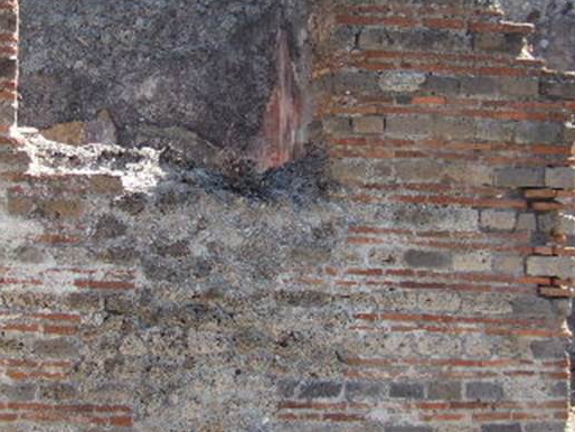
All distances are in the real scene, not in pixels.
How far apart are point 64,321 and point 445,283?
1.95 metres

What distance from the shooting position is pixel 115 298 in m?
4.86

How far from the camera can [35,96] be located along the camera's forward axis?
9.40 metres

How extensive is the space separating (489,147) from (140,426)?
229 cm

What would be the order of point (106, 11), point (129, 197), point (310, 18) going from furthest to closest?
point (106, 11) > point (310, 18) > point (129, 197)

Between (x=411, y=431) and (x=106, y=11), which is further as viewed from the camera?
(x=106, y=11)

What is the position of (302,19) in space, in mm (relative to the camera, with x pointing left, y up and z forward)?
(-122, 1632, 8383)

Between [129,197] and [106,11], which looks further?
[106,11]

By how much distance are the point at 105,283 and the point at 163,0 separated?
5.23 m

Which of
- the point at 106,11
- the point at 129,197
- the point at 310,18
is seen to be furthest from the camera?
the point at 106,11

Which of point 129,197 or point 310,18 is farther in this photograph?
point 310,18

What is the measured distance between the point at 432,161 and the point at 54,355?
2146 mm

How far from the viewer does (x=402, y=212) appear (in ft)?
17.1

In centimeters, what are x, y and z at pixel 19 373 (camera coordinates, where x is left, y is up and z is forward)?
(128, -75, 473)

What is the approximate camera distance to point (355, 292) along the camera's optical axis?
5161 millimetres

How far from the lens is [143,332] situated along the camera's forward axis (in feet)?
16.0

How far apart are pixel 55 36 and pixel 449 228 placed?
5.35 m

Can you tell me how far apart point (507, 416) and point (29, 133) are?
2.86 meters

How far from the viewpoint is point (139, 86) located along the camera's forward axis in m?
9.57

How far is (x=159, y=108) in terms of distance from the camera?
961cm

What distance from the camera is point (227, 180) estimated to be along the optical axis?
5206 millimetres

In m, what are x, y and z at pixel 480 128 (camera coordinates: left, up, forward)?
(-0.99, 0.46, 5.30)

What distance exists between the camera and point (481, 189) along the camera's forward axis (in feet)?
17.4
